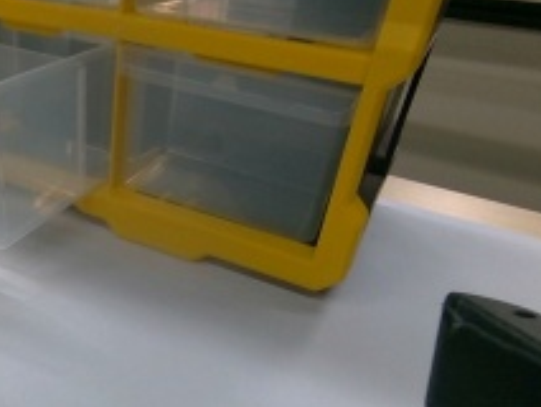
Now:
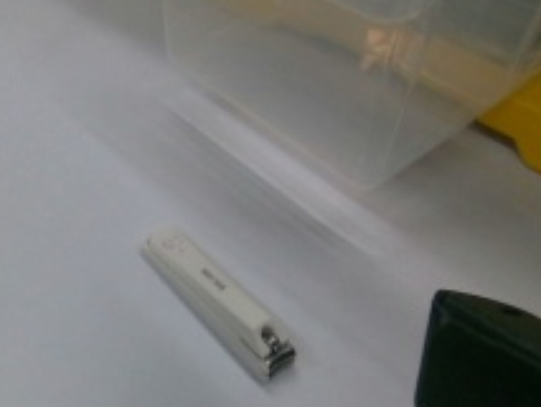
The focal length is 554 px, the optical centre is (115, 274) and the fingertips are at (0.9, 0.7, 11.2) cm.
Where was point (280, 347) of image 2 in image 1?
out of view
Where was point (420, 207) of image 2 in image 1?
[50, 267]
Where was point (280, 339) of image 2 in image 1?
out of view
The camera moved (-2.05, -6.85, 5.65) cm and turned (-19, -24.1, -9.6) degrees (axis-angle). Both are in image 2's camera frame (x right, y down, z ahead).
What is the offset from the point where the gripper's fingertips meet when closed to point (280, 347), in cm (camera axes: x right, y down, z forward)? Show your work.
Match in image 1: out of view, so can't triangulate
Estimated depth ≈ 17.0 cm
Right of the camera = (x - centre x) * depth / focal length = (280 - 115) * 17.0 / 554 = 5.1 cm
Down from the camera = (y - centre y) * depth / focal length = (347 - 274) * 17.0 / 554 = 2.2 cm
Offset = (right, down, depth) - fingertips = (5.1, 2.2, 17.0) - (0.9, 0.7, 11.2) = (4.2, 1.5, 5.8) cm
Is that point where the fingertips would close? no
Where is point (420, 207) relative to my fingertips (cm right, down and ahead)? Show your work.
Match in image 1: (50, 267)
Lens distortion: small
Without the rotation = (50, 267) rotated by (19, 24.1, 9.6) degrees = (313, 78)
Disparity in y = 78 - 207 = -129 px
Pixels from centre = 78 - 274 = -196 px
Depth = (focal length * move down - pixels from centre * move ahead) / disparity = (554 * (-6.85) - (-196) * 5.65) / (-129) = (-3794.9 - (-1107.4)) / (-129) = -2687.5 / (-129) = 20.8 cm
Right of the camera = (x - centre x) * depth / focal length = (420 - 115) * 20.8 / 554 = 11.5 cm
Down from the camera = (y - centre y) * depth / focal length = (207 - 274) * 20.8 / 554 = -2.5 cm
Offset = (right, down, depth) - fingertips = (11.5, -2.5, 20.8) - (0.9, 0.7, 11.2) = (10.6, -3.2, 9.6) cm
Is that point where the fingertips would close? no
